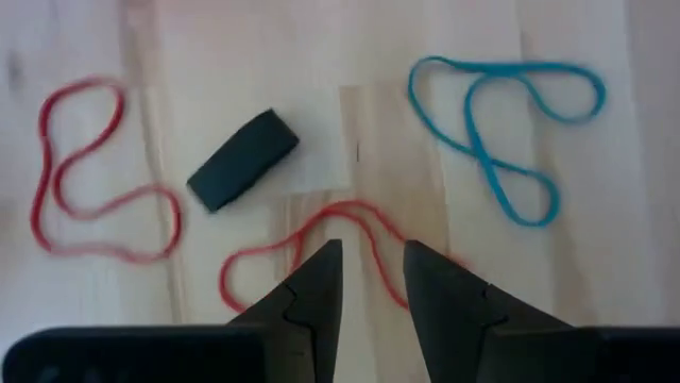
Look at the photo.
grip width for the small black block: 2.1 centimetres
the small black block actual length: 5.3 centimetres
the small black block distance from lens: 15.4 centimetres
